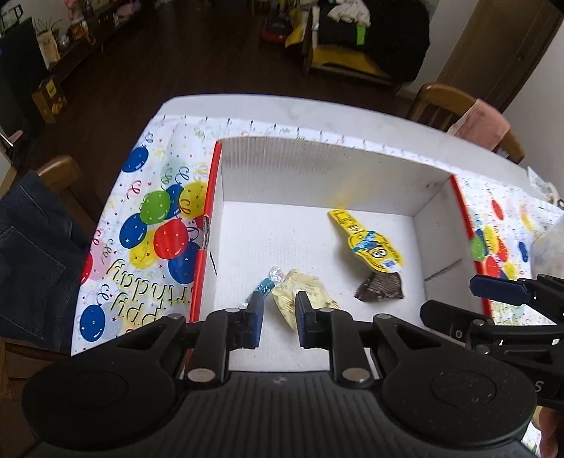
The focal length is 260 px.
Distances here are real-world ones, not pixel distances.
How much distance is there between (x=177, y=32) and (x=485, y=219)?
9.991ft

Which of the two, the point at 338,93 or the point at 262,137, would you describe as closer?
the point at 262,137

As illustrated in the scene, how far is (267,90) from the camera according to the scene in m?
1.583

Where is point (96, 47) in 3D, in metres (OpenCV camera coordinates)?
(-1.823, -1.870, 1.627)

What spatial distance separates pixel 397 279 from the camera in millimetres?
274

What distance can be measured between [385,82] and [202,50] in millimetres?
1563

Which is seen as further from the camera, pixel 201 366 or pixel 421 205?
pixel 421 205

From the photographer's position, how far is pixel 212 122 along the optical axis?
39.7cm

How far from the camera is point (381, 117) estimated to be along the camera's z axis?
46.5cm

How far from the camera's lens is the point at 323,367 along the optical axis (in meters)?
0.260

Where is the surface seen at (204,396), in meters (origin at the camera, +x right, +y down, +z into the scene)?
(-0.018, 0.038, 0.052)

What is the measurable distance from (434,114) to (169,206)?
80.4 centimetres

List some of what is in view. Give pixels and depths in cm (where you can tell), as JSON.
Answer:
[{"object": "white cardboard box", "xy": [317, 169], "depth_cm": 28.5}, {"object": "yellow cartoon-face snack", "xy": [366, 240], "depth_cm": 30.1}, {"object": "small blue-wrapped candy", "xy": [262, 287]}, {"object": "balloon-print birthday cloth", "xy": [148, 225], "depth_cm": 30.5}, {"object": "table", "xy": [317, 109], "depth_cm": 44.6}, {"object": "dark brown wrapper", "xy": [381, 287], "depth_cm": 27.8}]

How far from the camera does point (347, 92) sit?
167.8 cm

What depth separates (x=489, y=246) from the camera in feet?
1.198

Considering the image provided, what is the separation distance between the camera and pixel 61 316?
34.3 cm

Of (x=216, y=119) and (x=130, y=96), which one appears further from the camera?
(x=130, y=96)

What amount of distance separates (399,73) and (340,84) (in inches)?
18.67
